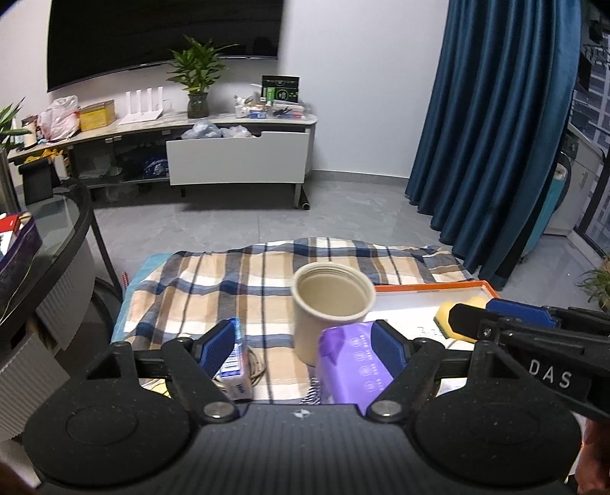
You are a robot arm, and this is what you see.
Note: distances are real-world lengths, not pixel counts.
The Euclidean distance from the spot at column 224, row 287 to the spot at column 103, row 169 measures 1.31 meters.
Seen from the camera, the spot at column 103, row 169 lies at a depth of 1.18 meters.
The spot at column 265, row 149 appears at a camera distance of 1.13 meters.
